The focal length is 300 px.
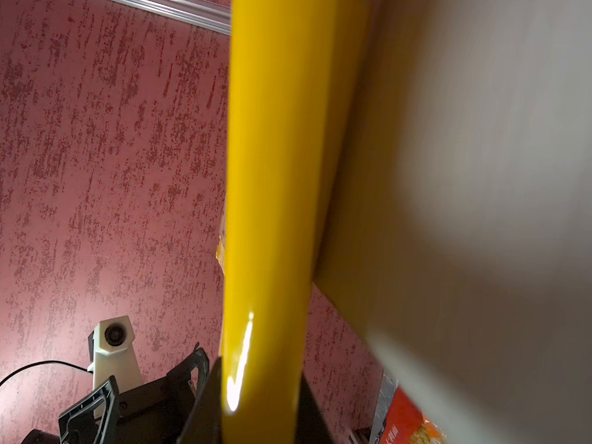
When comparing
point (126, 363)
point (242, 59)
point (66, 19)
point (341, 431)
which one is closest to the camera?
point (242, 59)

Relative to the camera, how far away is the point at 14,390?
513mm

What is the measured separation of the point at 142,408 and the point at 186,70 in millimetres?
530

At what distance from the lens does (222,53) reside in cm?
56.5

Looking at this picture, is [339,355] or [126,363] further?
[339,355]

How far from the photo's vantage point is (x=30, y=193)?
491mm

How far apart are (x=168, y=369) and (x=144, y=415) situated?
1.194 ft

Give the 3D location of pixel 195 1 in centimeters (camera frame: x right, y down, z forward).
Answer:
(-18.9, -39.0, 51.7)

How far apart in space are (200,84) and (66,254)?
40.7 cm

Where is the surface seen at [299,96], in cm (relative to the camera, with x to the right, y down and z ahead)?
(0.0, -1.8, 4.6)

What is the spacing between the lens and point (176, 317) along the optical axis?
58.3 centimetres

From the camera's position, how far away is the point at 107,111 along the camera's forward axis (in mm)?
516

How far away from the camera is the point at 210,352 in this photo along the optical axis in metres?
0.61

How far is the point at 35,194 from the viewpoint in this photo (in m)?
0.49

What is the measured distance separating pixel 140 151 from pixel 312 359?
538 millimetres

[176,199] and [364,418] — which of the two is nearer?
[176,199]

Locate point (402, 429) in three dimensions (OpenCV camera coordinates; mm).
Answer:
(154, 292, 497)

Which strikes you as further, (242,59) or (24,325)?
(24,325)

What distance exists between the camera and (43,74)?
0.48 meters

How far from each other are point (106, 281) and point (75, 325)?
0.10 metres

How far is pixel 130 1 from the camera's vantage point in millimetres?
501

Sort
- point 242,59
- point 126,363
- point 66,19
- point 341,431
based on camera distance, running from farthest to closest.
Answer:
point 341,431
point 66,19
point 126,363
point 242,59

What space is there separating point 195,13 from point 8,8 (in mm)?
347
